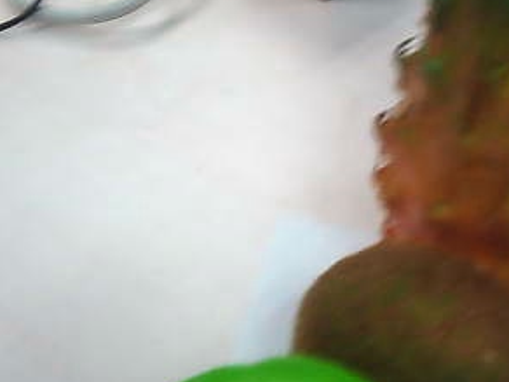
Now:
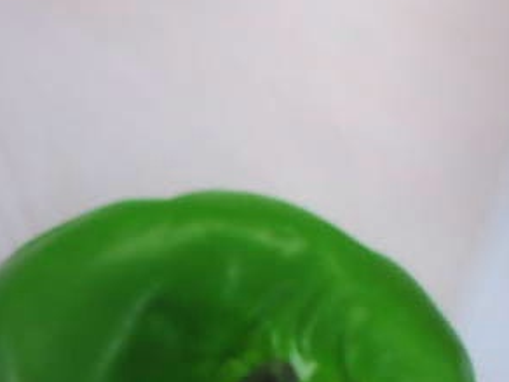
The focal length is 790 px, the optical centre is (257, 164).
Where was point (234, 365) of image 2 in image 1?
moved
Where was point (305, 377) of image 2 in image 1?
moved
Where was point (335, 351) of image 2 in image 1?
moved
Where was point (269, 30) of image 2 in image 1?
out of view
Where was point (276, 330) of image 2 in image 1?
moved
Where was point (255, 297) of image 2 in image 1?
moved
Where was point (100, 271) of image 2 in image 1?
moved
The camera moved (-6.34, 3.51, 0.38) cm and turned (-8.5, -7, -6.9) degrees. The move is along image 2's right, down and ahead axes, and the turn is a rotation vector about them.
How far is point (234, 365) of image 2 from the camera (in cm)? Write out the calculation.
Match in image 1: it moved, so can't triangulate
Depth by eye: about 9.5 cm
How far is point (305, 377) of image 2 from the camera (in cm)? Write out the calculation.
Match in image 1: it moved, so can't triangulate
Depth by eye: about 9.2 cm
